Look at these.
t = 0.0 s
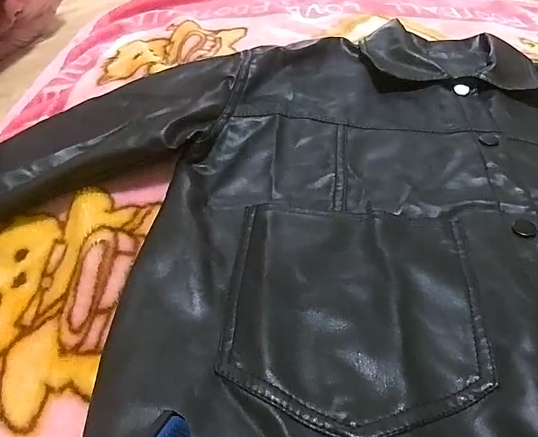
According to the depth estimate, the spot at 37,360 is 0.22m from the camera.
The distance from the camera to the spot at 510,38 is 0.54m.
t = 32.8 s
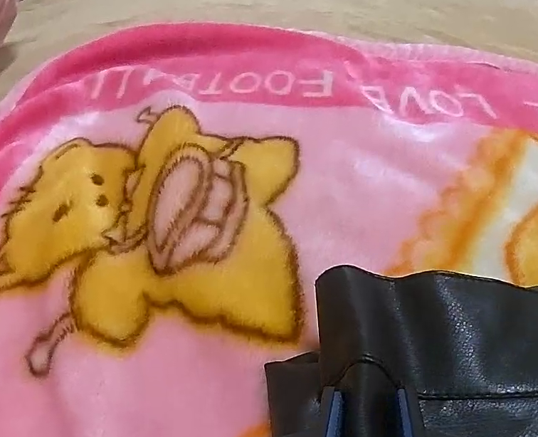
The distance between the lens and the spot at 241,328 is 0.18m.
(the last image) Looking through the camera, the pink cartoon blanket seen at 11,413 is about 0.15m away.
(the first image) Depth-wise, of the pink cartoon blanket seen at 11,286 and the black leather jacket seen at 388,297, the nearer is the black leather jacket.
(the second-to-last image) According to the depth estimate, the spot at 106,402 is 0.17m from the camera.
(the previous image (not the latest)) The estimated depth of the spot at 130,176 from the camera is 0.33m.
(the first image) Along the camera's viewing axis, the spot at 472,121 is 0.36m out.
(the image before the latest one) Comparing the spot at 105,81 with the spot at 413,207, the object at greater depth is the spot at 105,81.
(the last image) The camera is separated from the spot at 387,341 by 0.13m.
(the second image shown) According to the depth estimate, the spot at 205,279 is 0.20m from the camera.
